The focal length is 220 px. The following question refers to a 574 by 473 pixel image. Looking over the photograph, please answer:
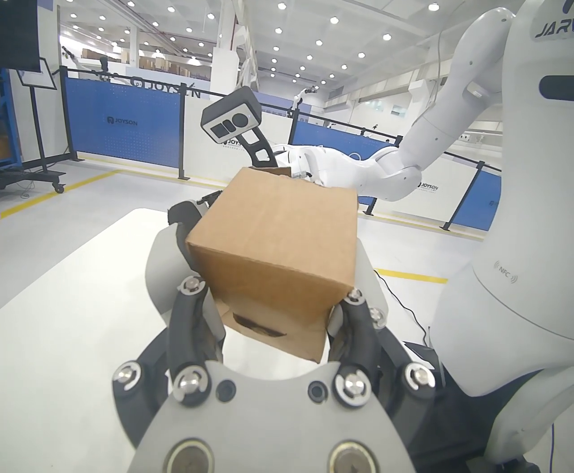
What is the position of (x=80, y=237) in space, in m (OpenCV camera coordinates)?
(-1.373, -0.024, 1.454)

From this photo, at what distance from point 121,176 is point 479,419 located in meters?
3.578

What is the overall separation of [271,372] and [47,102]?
3.868m

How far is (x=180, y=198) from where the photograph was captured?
2.438 meters

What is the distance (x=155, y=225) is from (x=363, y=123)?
20.059ft

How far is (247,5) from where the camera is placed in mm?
4316

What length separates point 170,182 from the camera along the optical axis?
9.290 feet

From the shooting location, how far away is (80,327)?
12.14 inches

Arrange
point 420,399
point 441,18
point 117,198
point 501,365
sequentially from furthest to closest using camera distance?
point 441,18
point 117,198
point 501,365
point 420,399

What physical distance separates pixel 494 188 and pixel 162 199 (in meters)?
4.826

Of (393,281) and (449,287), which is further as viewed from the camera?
(393,281)

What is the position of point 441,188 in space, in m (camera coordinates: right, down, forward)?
(2.634, -0.819, 3.281)

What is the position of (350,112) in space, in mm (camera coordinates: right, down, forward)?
(1982, -3327, 5437)

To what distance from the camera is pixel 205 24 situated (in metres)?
4.404

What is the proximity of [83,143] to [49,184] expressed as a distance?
111.7cm

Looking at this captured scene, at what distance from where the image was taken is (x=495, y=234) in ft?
1.002

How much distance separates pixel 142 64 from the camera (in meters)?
4.011

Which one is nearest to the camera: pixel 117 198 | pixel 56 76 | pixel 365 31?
pixel 117 198

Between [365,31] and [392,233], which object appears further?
[365,31]

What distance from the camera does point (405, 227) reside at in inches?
122.88

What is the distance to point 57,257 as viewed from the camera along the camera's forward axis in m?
1.231

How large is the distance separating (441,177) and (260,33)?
18.062ft

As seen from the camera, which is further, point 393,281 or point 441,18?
point 441,18
